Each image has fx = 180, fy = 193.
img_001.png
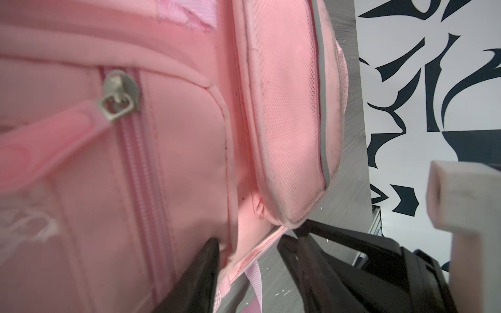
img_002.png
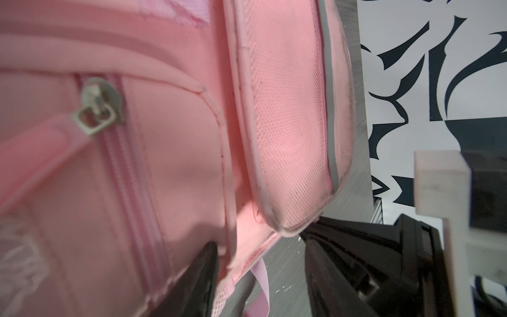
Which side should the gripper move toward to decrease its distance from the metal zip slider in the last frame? left
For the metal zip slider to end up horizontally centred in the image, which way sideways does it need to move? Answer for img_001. right
